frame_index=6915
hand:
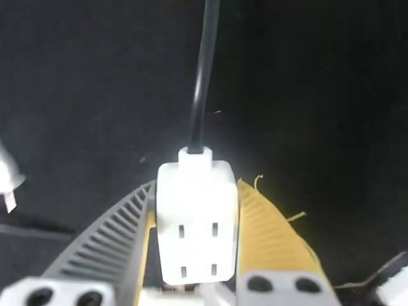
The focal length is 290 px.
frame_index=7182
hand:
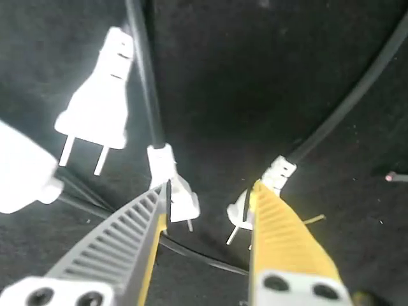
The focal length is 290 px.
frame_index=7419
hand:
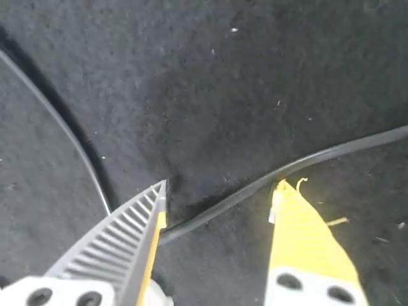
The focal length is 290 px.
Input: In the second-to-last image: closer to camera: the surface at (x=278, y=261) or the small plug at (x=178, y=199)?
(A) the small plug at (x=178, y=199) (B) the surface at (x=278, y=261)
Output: B
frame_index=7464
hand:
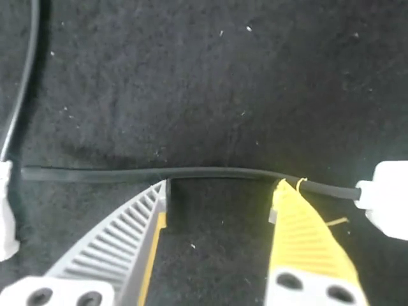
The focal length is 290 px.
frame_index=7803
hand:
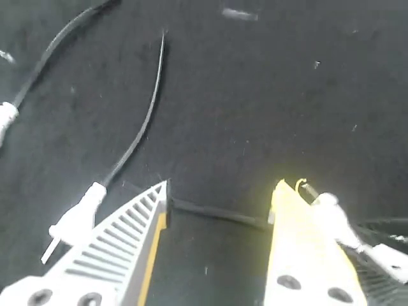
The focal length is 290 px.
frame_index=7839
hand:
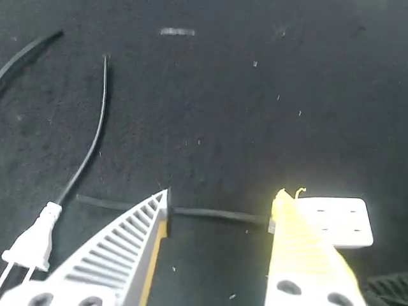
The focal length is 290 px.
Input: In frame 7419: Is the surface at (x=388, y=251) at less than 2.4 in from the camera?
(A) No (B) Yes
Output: A
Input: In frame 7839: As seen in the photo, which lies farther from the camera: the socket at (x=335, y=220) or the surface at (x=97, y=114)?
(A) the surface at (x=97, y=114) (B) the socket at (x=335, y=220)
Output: A
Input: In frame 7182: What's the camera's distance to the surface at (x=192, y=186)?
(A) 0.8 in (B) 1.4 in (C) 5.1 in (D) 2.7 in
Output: C
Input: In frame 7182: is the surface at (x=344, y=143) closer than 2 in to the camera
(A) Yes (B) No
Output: B
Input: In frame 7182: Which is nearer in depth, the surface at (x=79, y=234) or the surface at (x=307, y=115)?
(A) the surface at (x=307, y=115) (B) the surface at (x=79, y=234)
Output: A
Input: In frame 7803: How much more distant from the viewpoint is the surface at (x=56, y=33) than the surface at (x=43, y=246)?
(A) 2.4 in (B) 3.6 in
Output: A
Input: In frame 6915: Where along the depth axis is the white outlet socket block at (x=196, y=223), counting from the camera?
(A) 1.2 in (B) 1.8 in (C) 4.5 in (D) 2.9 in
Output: C
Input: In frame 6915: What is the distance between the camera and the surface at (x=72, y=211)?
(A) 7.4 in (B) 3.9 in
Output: A
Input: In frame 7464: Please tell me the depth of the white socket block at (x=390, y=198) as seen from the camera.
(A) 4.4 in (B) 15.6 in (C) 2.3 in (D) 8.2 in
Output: A
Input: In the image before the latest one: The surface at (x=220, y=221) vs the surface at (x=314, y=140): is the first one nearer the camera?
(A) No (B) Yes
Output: B
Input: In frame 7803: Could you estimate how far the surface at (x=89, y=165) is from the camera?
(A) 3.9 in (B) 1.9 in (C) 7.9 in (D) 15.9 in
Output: C
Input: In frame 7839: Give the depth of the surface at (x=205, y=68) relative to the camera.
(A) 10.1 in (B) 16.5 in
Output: A
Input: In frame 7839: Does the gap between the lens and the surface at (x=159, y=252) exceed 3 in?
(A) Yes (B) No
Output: A
